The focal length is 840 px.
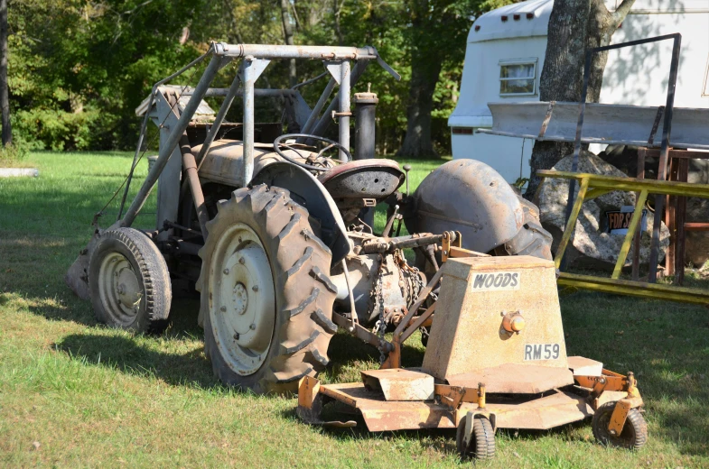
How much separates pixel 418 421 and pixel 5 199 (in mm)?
11011

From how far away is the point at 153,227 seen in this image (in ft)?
35.6

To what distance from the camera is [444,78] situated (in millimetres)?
33719

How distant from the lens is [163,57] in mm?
34031

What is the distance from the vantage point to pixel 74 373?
4.81 m

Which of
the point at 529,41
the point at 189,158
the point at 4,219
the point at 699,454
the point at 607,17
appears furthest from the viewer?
the point at 529,41

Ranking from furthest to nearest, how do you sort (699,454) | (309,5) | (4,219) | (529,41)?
(309,5) > (529,41) > (4,219) > (699,454)

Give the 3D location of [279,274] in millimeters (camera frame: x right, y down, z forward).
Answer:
(-385, 207, 4309)

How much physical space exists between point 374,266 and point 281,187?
0.73m

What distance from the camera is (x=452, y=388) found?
3.89 m

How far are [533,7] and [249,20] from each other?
21.4 m

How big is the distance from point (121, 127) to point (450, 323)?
3404 centimetres

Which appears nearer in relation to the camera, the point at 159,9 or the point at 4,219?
the point at 4,219

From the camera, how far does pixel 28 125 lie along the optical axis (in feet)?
110

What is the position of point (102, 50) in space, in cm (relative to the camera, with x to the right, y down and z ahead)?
(-1005, -733, 3341)

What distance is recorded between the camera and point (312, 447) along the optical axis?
3.89m

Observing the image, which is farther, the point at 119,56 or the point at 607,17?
the point at 119,56

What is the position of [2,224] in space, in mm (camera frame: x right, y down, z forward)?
(-4509, -133, 10727)

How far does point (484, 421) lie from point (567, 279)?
2928 millimetres

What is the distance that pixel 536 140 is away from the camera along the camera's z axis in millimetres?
8938

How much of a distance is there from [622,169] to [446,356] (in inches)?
244

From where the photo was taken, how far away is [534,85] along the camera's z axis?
49.9 ft
